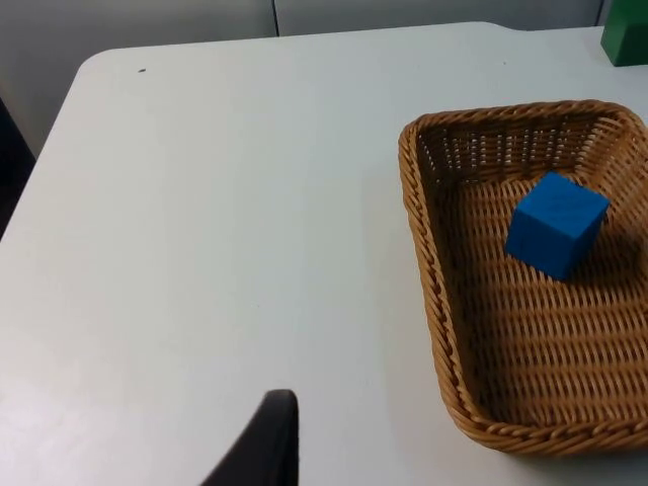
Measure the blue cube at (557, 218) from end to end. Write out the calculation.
True size ≈ 6.8 cm
Edges: (534, 266), (575, 184)
Size in the image = √((575 − 534)² + (266 − 184)²) = 92 px
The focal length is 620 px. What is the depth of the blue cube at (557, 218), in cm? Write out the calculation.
Depth = focal length × true size / size in the image = 620 × 6.8 / 92 = 45.8 cm
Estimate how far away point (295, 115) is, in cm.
65.6
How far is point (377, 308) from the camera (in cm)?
48.3
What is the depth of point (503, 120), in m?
0.522
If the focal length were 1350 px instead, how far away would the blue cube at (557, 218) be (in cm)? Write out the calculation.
Depth = focal length × true size / size in the image = 1350 × 6.8 / 92 = 99.8 cm
